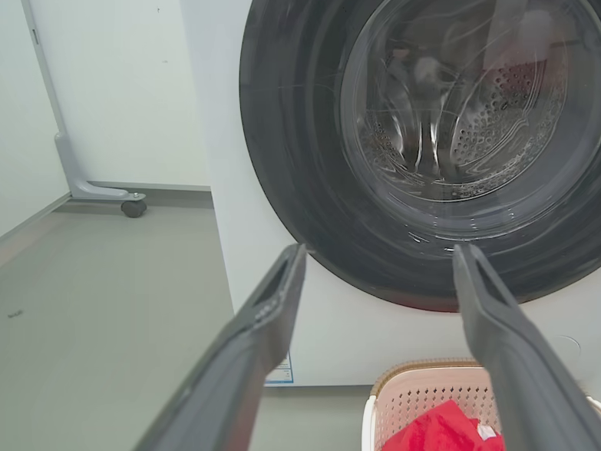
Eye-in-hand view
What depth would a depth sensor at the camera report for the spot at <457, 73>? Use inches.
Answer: Depth: 16 inches.
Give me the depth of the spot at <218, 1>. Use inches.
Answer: It's roughly 15 inches from the lens.
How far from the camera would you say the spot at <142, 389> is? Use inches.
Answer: The camera is 25 inches from the spot at <142, 389>.
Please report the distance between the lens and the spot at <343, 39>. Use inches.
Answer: Estimated at 14 inches.
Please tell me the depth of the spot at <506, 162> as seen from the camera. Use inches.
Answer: Looks like 17 inches.
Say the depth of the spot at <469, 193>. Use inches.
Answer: 18 inches, roughly.
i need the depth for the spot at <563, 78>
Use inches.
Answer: I'd say 15 inches.
